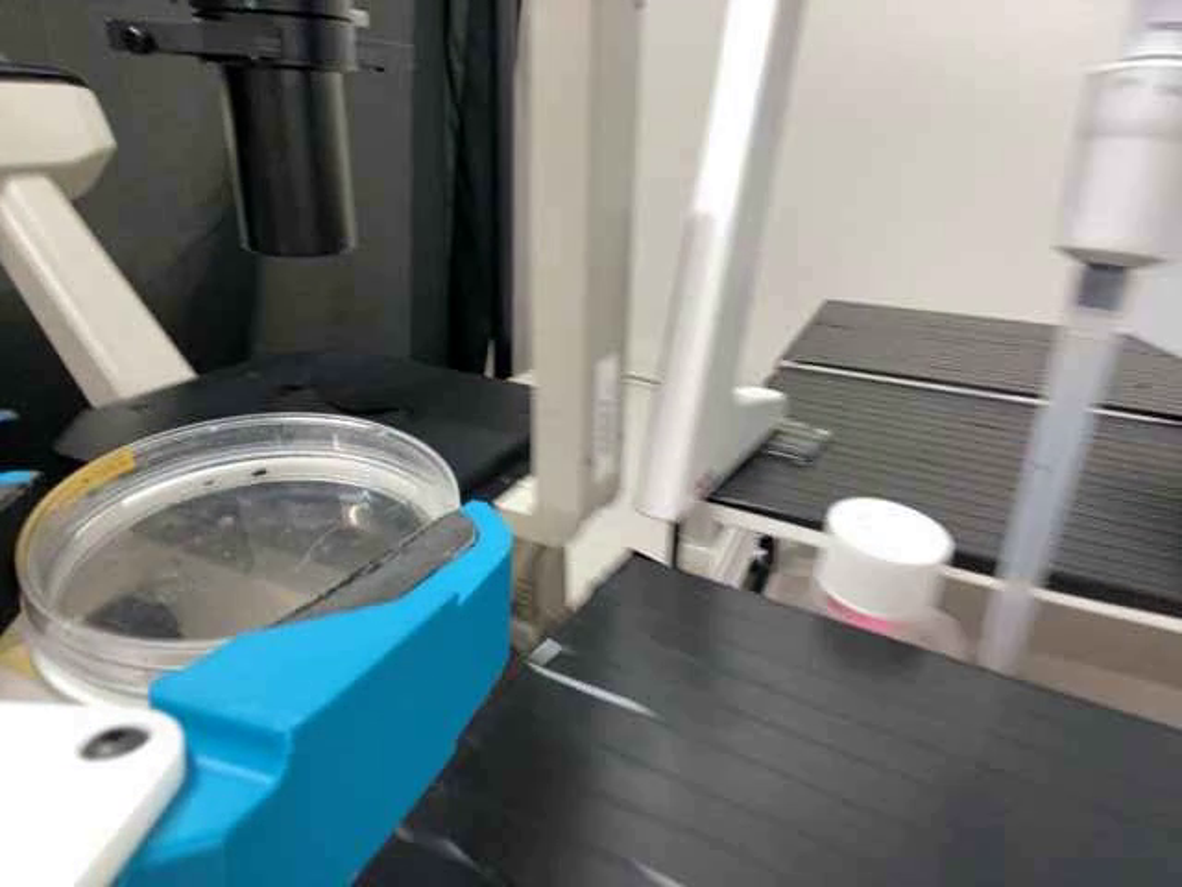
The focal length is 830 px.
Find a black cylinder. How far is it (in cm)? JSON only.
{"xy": [285, 111], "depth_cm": 32.2}
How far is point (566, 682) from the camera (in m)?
0.242
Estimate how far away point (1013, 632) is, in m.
0.285
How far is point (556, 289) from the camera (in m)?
0.282
